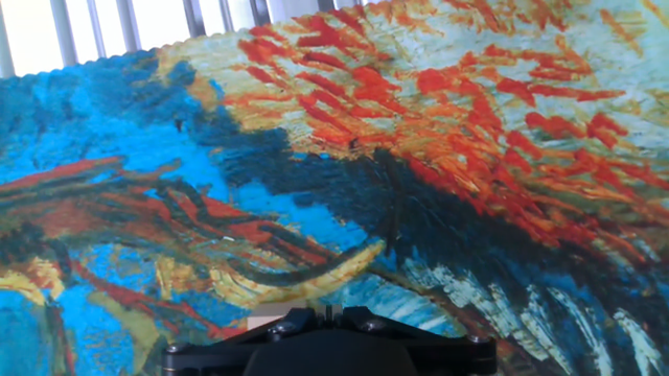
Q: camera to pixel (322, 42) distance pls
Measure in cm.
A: 28.1 centimetres
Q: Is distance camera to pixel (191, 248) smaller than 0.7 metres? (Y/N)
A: Y
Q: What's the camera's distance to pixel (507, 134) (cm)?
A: 27.9 centimetres
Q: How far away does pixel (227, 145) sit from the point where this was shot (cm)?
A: 28.2 centimetres
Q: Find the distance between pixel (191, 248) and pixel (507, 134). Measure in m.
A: 0.199 metres
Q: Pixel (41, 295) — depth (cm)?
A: 28.4 centimetres
